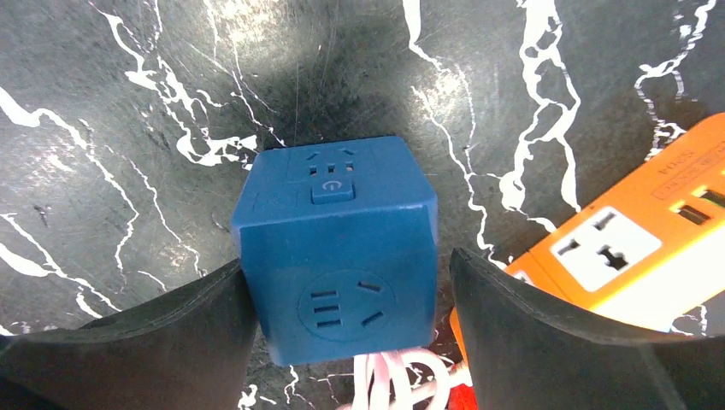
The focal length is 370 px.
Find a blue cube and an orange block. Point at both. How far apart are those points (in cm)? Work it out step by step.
Blue cube: at (338, 256), depth ≈ 10.7 cm
Orange block: at (633, 248), depth ≈ 15.2 cm
Difference in the image plane ≈ 11.9 cm
Depth difference = 15.2 − 10.7 = 4.5 cm
Straight-line distance = √(difference in the image plane² + depth difference²) = √(11.9² + 4.5²) = 12.7 cm
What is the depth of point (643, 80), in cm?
15.4
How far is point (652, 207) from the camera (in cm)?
15.6
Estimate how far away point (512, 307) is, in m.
0.089
